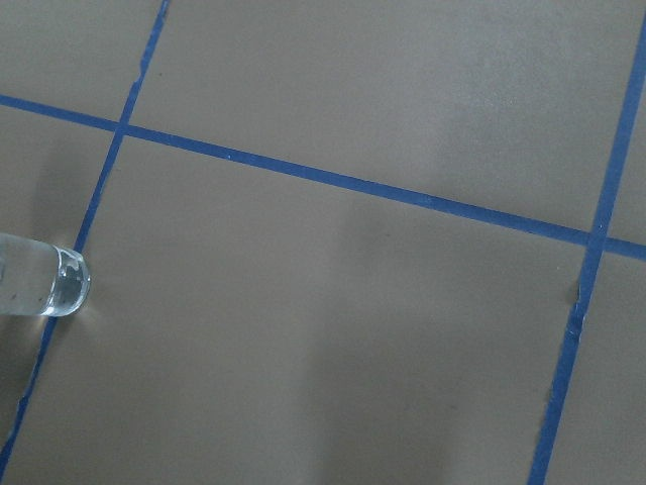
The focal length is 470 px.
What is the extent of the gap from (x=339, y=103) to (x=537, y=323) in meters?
0.224

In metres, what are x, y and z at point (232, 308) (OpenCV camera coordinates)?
(-0.073, 0.054, 0.374)

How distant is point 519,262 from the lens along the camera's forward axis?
33.2 cm

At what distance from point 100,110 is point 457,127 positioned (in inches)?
12.65

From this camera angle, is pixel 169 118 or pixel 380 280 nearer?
pixel 380 280

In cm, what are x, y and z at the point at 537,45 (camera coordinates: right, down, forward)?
(16.1, -14.8, 35.3)

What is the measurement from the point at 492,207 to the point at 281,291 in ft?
0.562

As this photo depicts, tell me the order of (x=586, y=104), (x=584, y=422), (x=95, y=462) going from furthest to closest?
(x=95, y=462) > (x=586, y=104) > (x=584, y=422)

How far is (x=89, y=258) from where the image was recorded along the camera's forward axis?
16.18 inches

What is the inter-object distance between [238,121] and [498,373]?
0.932 feet

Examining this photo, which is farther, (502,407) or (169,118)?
(169,118)

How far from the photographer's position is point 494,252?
1.105ft

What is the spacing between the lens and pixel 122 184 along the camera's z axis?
1.362 feet

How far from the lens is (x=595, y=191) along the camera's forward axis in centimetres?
32.8

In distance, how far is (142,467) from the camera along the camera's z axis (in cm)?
36.9

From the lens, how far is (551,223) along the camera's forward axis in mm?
331

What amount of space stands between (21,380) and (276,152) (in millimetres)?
298

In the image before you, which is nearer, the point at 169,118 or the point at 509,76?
the point at 509,76

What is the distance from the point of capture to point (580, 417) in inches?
12.15

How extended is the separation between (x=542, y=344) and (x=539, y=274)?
0.157ft

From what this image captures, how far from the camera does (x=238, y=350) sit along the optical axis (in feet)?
1.204

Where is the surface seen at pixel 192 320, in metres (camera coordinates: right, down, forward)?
(-0.107, 0.065, 0.380)

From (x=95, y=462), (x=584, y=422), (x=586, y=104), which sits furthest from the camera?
(x=95, y=462)
